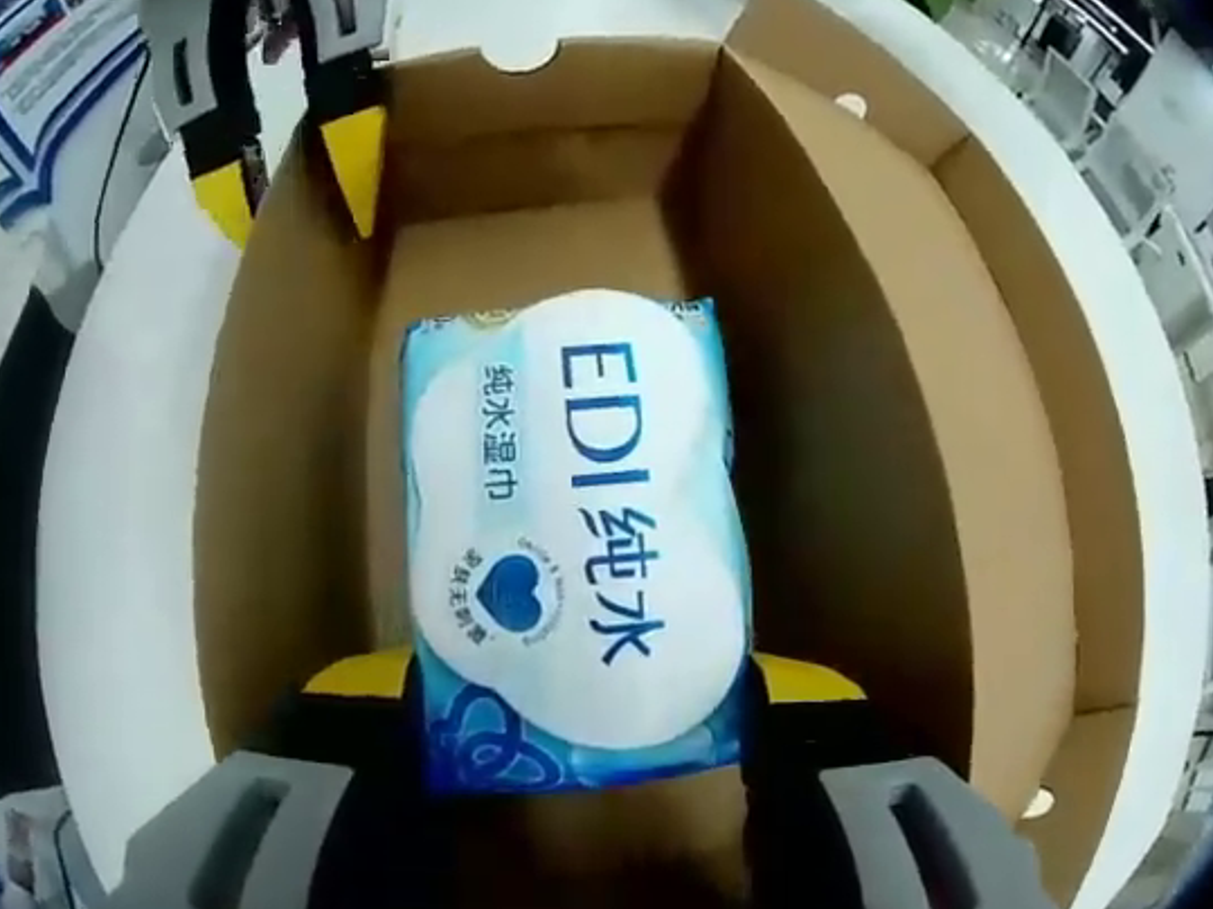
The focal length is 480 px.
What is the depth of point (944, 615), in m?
0.072
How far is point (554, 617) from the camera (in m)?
0.096
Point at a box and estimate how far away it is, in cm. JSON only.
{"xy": [935, 484], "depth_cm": 7.8}
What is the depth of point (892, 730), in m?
0.061
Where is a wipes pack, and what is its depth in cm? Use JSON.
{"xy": [574, 538], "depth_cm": 10.1}
